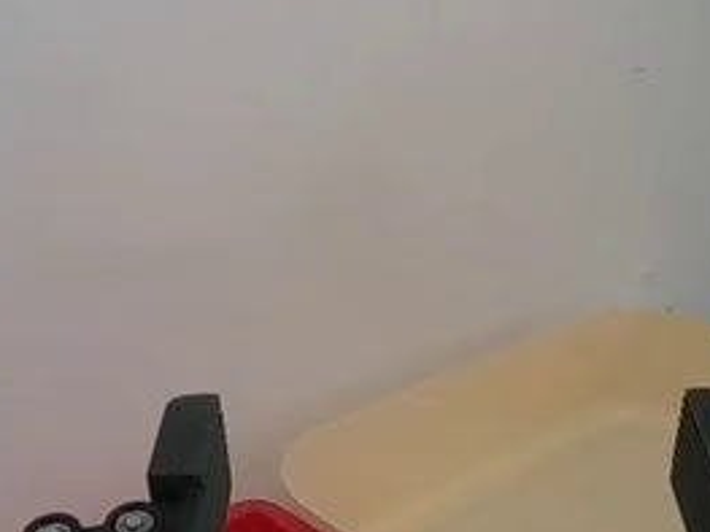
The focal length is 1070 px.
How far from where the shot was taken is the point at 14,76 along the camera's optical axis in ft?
1.44

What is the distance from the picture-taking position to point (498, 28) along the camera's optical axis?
0.65 metres

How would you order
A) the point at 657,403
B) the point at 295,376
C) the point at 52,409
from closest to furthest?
the point at 52,409, the point at 295,376, the point at 657,403

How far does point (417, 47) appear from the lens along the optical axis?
612mm

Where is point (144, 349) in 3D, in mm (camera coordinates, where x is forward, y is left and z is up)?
(520, 100, -41)

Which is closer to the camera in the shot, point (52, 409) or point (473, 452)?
point (52, 409)

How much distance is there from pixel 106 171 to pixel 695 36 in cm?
51.0

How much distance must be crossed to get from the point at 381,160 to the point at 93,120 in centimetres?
19.5

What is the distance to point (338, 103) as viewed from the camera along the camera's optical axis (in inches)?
22.85

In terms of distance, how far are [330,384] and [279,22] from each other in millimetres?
214

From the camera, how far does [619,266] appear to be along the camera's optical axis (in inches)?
32.21

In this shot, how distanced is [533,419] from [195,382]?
0.27 m

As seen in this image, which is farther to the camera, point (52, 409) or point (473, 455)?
point (473, 455)

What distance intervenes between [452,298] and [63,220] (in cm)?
29.7

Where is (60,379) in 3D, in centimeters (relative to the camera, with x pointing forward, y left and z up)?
(48.7, 13.1, -5.1)

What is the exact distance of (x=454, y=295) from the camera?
2.278 feet

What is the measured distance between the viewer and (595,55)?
723 mm

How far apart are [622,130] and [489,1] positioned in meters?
0.18

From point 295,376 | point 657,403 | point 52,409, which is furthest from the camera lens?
point 657,403

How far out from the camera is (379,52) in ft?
1.94

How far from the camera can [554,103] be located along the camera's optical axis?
70.7cm

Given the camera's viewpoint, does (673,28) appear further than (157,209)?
Yes

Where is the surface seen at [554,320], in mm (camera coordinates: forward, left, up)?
(774, -148, -40)
